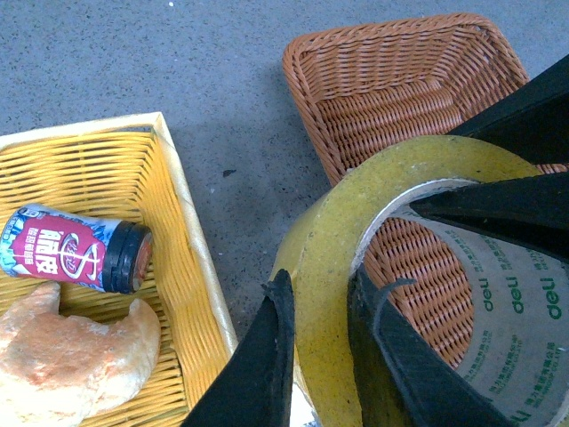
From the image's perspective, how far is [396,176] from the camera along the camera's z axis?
0.334ft

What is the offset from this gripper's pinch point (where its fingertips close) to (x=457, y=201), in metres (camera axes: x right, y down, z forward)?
(0.041, -0.023, 0.002)

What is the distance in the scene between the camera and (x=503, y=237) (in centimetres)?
10.4

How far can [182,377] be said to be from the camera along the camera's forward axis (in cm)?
24.4

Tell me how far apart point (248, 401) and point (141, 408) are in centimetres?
22.4

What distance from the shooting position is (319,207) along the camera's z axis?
3.80 inches

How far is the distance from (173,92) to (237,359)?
317mm

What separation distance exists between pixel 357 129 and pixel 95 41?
26.2 cm

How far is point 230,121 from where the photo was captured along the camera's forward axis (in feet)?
1.103

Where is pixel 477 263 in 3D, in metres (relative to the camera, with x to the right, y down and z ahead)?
(0.078, 0.018, 0.141)

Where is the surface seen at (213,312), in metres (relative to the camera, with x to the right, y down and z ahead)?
(-0.041, 0.055, 0.206)

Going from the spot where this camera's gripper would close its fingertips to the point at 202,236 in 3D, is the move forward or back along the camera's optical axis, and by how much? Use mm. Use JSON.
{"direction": "forward", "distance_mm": 120}

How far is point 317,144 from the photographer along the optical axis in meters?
0.271

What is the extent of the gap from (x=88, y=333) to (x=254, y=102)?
0.811 ft

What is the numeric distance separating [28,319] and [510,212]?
24.5 centimetres

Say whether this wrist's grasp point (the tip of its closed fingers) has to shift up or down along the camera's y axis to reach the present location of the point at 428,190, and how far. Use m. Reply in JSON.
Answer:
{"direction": "up", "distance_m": 0.027}

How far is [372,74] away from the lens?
36.7cm

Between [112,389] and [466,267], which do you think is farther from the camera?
[112,389]

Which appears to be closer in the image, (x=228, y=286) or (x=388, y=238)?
(x=228, y=286)

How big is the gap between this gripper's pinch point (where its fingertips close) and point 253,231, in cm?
20.8

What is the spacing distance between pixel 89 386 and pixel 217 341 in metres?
0.076

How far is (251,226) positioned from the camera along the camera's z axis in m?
0.307

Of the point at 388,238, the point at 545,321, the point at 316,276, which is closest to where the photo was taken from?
the point at 316,276

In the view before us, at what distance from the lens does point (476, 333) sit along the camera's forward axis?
0.138m

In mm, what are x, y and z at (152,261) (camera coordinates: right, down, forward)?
(-95, 31, 257)

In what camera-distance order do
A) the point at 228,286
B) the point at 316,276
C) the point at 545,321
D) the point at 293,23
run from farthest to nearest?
the point at 293,23 > the point at 228,286 > the point at 545,321 > the point at 316,276
